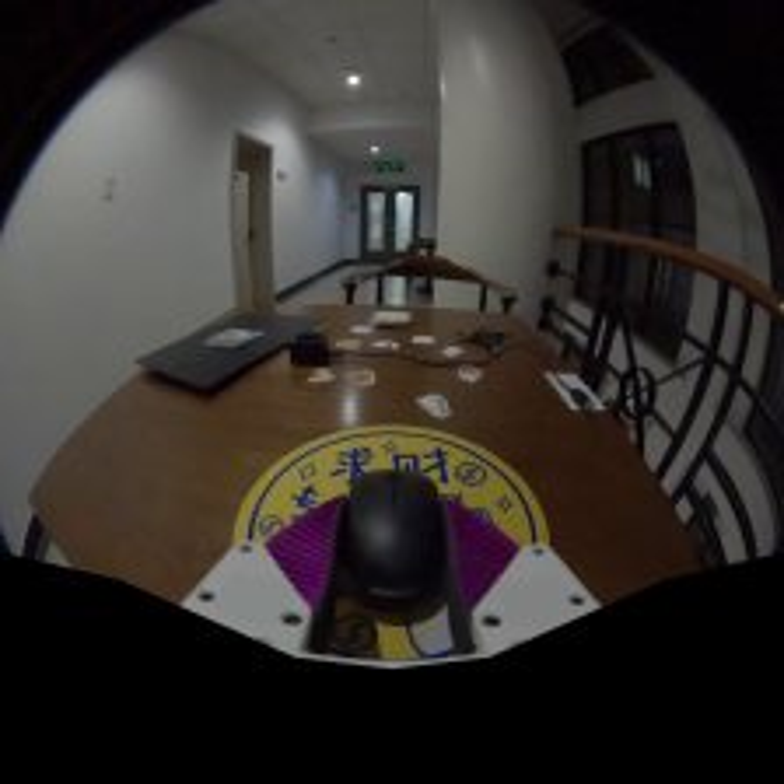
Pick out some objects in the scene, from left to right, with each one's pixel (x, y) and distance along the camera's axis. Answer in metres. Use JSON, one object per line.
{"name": "black laptop", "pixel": [204, 362], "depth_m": 0.379}
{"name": "sticker", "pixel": [229, 337], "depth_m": 0.461}
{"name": "small black box", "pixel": [309, 348], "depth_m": 0.393}
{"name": "sticker", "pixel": [320, 376], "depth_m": 0.371}
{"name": "round yellow mouse pad", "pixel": [320, 470], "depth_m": 0.230}
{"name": "sticker", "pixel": [365, 376], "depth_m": 0.374}
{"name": "sticker", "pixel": [435, 404], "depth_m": 0.322}
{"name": "wooden chair", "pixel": [439, 267], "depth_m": 1.253}

